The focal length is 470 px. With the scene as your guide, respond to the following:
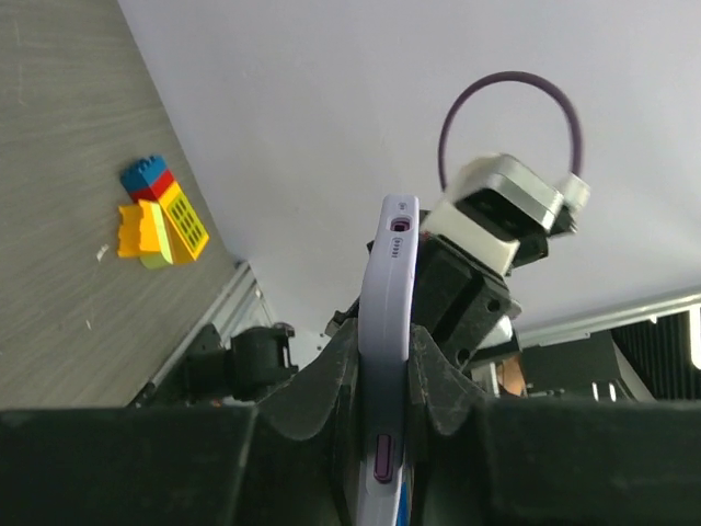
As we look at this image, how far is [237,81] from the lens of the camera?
0.774 meters

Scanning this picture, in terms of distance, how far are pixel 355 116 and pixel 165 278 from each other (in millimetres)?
386

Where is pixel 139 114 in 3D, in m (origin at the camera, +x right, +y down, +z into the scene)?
(-0.300, -0.213, 0.701)

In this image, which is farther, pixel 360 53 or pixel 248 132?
pixel 248 132

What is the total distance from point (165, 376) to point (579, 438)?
2.070 feet

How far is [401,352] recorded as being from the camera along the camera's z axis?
111 millimetres

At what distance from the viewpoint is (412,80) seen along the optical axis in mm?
749

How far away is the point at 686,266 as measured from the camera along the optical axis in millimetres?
825

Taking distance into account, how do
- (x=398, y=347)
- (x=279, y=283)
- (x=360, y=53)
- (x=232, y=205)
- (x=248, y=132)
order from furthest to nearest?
(x=279, y=283)
(x=232, y=205)
(x=248, y=132)
(x=360, y=53)
(x=398, y=347)

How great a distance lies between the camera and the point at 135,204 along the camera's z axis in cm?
60.3

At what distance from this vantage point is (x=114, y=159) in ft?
2.040

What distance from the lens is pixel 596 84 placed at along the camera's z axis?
72.5 cm

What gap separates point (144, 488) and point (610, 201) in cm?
90.4

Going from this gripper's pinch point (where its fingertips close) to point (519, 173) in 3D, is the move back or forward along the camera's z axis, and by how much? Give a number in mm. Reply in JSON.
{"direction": "forward", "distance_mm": 84}

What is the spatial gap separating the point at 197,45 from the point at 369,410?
0.786 meters

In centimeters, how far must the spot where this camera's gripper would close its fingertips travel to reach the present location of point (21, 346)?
41.3

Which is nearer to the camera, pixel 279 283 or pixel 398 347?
pixel 398 347

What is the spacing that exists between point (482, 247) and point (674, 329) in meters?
4.320

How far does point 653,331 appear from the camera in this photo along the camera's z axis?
400.8cm

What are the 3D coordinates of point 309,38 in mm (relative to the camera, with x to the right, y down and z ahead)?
(-62, -348, 740)

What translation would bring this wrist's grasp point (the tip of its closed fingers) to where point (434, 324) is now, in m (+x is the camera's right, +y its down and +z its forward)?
(0.037, 0.015, 0.107)

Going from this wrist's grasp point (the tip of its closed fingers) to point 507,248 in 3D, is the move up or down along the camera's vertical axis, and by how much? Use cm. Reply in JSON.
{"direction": "up", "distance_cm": 2.7}

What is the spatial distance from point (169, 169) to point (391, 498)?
72.2 centimetres

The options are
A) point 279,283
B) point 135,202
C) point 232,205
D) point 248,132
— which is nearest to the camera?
point 135,202

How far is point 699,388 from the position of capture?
343.1cm

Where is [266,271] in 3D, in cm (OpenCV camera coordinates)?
(-15.5, 1.6, 90.2)

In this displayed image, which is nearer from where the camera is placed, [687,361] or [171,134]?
[171,134]
